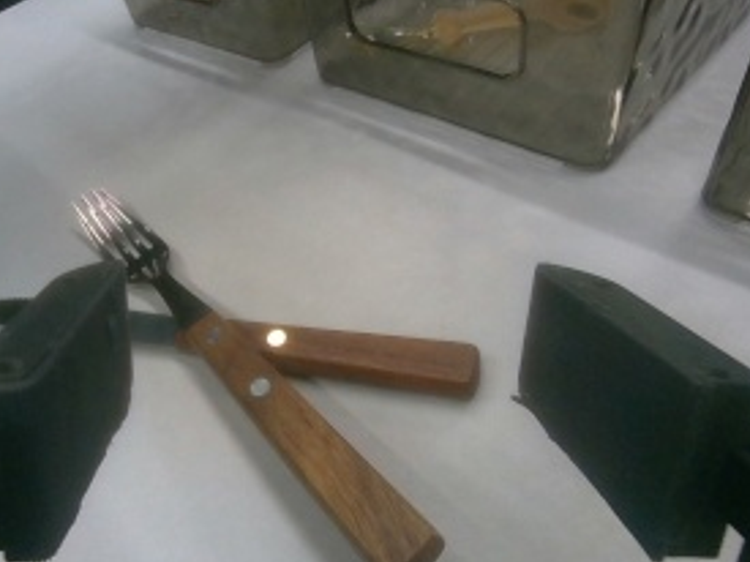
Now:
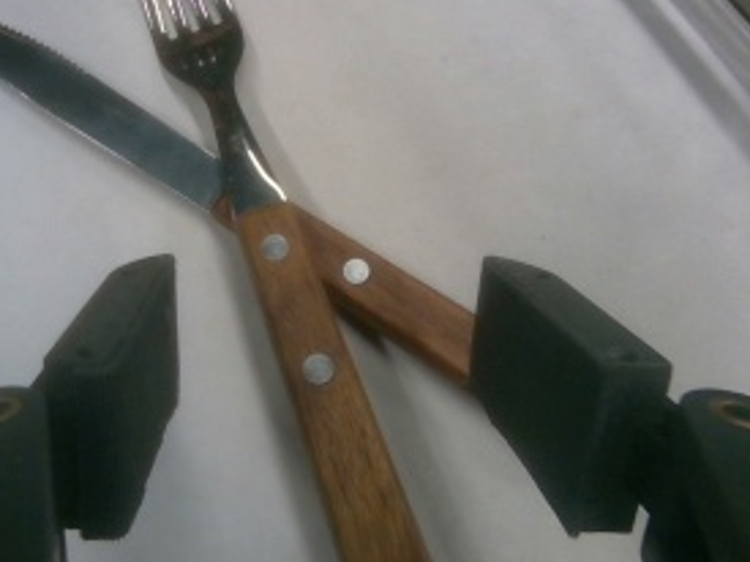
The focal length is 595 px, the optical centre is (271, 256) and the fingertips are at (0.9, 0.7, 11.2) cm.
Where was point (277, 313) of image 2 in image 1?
[226, 369]
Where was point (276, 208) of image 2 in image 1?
[207, 314]
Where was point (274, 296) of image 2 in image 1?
[220, 360]
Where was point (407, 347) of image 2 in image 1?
[338, 377]
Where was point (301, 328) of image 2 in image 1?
[242, 370]
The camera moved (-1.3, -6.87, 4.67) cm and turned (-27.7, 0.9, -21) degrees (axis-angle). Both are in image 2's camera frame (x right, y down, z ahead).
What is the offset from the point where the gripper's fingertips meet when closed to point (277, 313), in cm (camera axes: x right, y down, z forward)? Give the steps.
In image 1: (226, 369)
Lens distortion: small
With the camera's turn undone = (226, 369) rotated by (27.7, -0.9, 21) degrees = (231, 54)
Disparity in y = 54 − 313 = -259 px
Pixels from centre = 54 − 256 = -202 px
Depth = (focal length × move down − pixels from centre × move ahead) ÷ disparity = (595 × (-6.87) − (-202) × 4.67) ÷ (-259) = (-4087.65 − (-943.34)) ÷ (-259) = -3144.31 ÷ (-259) = 12.1 cm
Right of the camera = (x − centre x) × depth ÷ focal length = (277 − 271) × 12.1 ÷ 595 = 0.1 cm
Down from the camera = (y − centre y) × depth ÷ focal length = (313 − 256) × 12.1 ÷ 595 = 1.2 cm
From the fingertips = (right, down, depth) − fingertips = (0.1, 1.2, 12.1) − (0.9, 0.7, 11.2) = (-0.8, 0.5, 0.9) cm
Between the fingers? maybe
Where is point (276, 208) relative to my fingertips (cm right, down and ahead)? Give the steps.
In image 1: (207, 314)
Lens distortion: small
With the camera's turn undone = (207, 314) rotated by (27.7, -0.9, 21) degrees = (230, -12)
Disparity in y = -12 − 208 = -220 px
Pixels from centre = -12 − 256 = -268 px
Depth = (focal length × move down − pixels from centre × move ahead) ÷ disparity = (595 × (-6.87) − (-268) × 4.67) ÷ (-220) = (-4087.65 − (-1251.56)) ÷ (-220) = -2836.09 ÷ (-220) = 12.9 cm
Right of the camera = (x − centre x) × depth ÷ focal length = (276 − 271) × 12.9 ÷ 595 = 0.1 cm
Down from the camera = (y − centre y) × depth ÷ focal length = (208 − 256) × 12.9 ÷ 595 = -1.0 cm
From the fingertips = (right, down, depth) − fingertips = (0.1, -1.0, 12.9) − (0.9, 0.7, 11.2) = (-0.8, -1.7, 1.7) cm
Between the fingers? no
